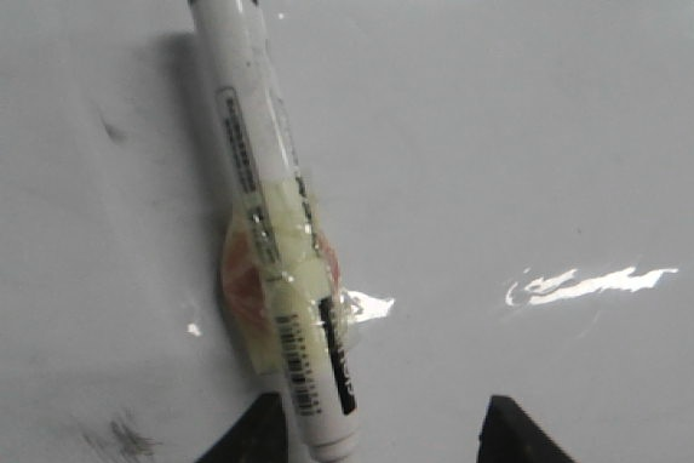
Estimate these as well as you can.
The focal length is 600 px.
how much do we shift the wrist sideways to center the fingers on the marker at (303, 302)
(Unit: cm) Answer in JSON. Positive means right. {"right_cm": -1.9}
Tell me the distance from the viewpoint to the marker at (303, 302). (Unit: cm) Answer in JSON. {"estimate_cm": 14.1}
